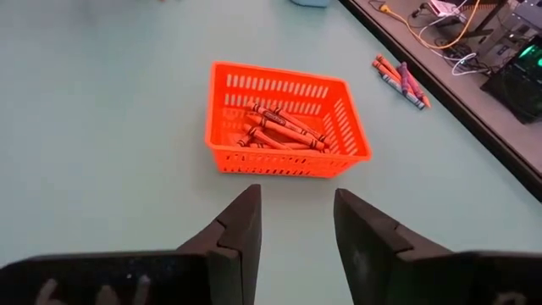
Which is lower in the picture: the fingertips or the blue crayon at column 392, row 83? The fingertips
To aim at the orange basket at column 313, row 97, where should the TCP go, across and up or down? Right 0.04 meters, then up 0.00 meters
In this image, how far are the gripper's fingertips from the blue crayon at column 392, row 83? Approximately 0.38 meters
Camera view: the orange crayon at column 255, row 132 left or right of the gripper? Left
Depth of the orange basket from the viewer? Approximately 0.32 meters
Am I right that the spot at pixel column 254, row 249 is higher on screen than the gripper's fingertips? No
